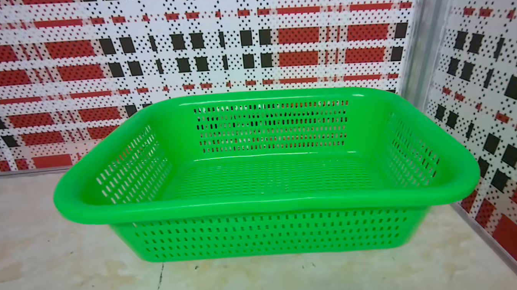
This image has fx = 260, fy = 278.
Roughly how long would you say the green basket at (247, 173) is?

37cm

